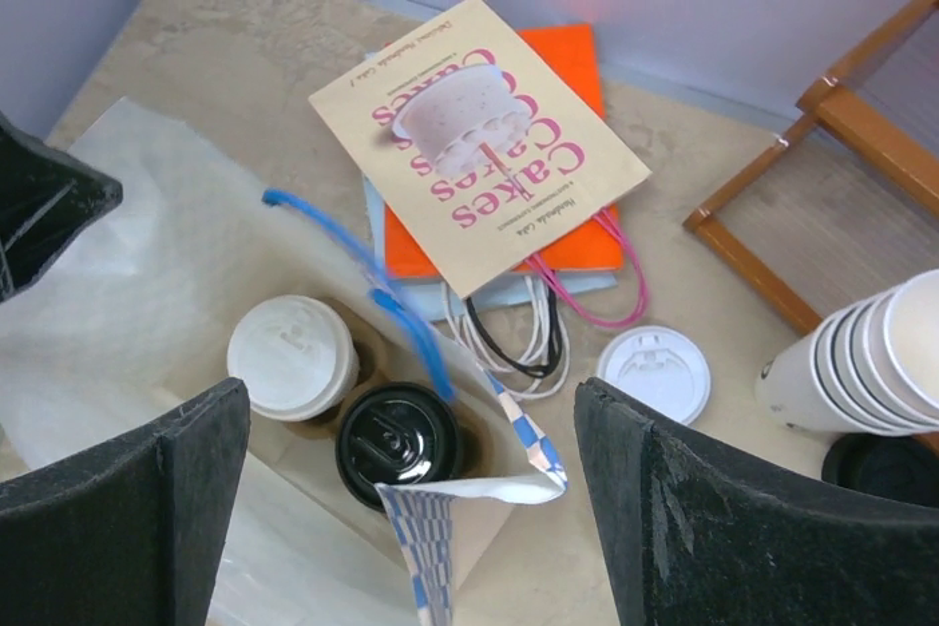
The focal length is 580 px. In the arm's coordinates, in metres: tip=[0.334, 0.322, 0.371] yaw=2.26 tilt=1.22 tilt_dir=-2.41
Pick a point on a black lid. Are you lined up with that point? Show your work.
Black lid: pixel (400, 435)
Where the gripper would land if lowered vertically: (449, 469)
Gap right in the picture: about -0.033 m
Gap up in the picture: about 0.023 m
Picture right, in the arm's axes = (cos(yaw), sin(yaw)) = (cos(2.26), sin(2.26)) = (-0.636, 0.772)
Picture up, in the arm's axes = (-sin(yaw), cos(yaw)) = (-0.772, -0.636)
Move = gap right * picture right + gap up * picture up = -0.033 * (-0.636, 0.772) + 0.023 * (-0.772, -0.636) = (0.003, -0.040) m
New position = tip + move = (0.334, 0.322) + (0.003, -0.040) = (0.337, 0.282) m
Distance to move = sqrt(0.003^2 + (-0.040)^2) = 0.040 m
Lined up (within 0.02 m)? 0.040 >= 0.02, so no
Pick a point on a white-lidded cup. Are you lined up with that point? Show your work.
White-lidded cup: pixel (290, 353)
Where the gripper would land if lowered vertically: (449, 469)
Gap right in the picture: about -0.108 m
Gap up in the picture: about 0.078 m
Picture right, in the arm's axes = (cos(yaw), sin(yaw)) = (cos(2.26), sin(2.26)) = (-0.636, 0.772)
Picture up, in the arm's axes = (-sin(yaw), cos(yaw)) = (-0.772, -0.636)
Move = gap right * picture right + gap up * picture up = -0.108 * (-0.636, 0.772) + 0.078 * (-0.772, -0.636) = (0.008, -0.133) m
New position = tip + move = (0.334, 0.322) + (0.008, -0.133) = (0.342, 0.189) m
Distance to move = sqrt(0.008^2 + (-0.133)^2) = 0.133 m
Lined up (within 0.02 m)? 0.133 >= 0.02, so no
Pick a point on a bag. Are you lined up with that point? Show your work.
Bag: pixel (88, 355)
Where the gripper would land if lowered vertically: (449, 469)
Gap right in the picture: about -0.208 m
Gap up in the picture: about 0.060 m
Picture right, in the arm's axes = (cos(yaw), sin(yaw)) = (cos(2.26), sin(2.26)) = (-0.636, 0.772)
Picture up, in the arm's axes = (-sin(yaw), cos(yaw)) = (-0.772, -0.636)
Move = gap right * picture right + gap up * picture up = -0.208 * (-0.636, 0.772) + 0.060 * (-0.772, -0.636) = (0.086, -0.199) m
New position = tip + move = (0.334, 0.322) + (0.086, -0.199) = (0.420, 0.123) m
Distance to move = sqrt(0.086^2 + (-0.199)^2) = 0.217 m
Lined up (within 0.02 m)? 0.217 >= 0.02, so no
